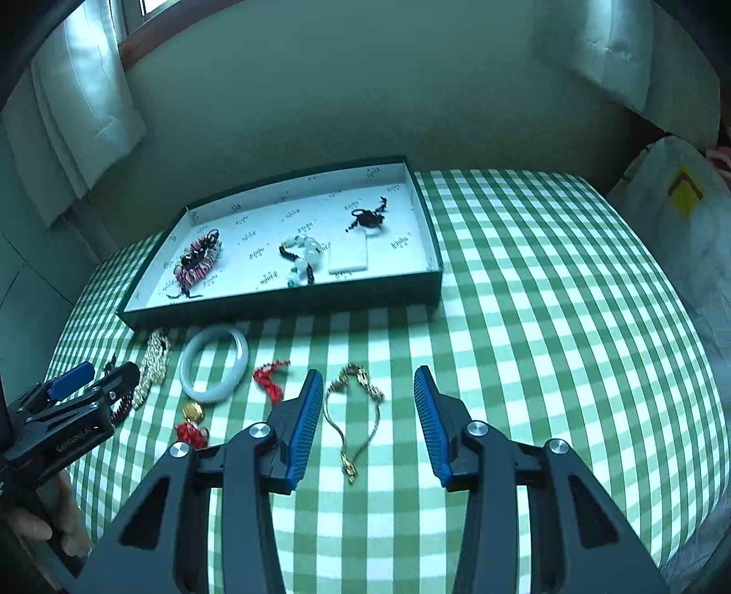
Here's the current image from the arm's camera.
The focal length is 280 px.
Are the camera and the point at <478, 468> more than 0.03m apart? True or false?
true
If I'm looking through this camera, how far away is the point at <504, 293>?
0.208m
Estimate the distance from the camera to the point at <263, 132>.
0.420m
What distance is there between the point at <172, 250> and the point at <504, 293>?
0.401m
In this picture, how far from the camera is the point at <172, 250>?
0.315m
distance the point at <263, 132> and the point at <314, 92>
0.121m
